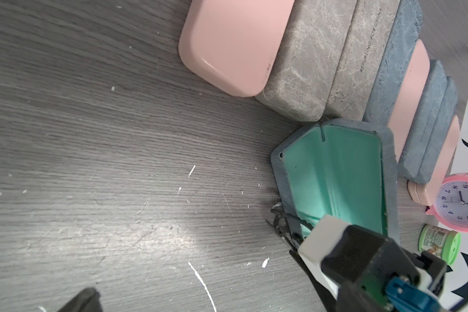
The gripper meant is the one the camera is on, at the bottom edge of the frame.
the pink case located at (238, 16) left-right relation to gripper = right
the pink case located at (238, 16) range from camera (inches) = 6
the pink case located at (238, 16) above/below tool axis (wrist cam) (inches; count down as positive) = -4
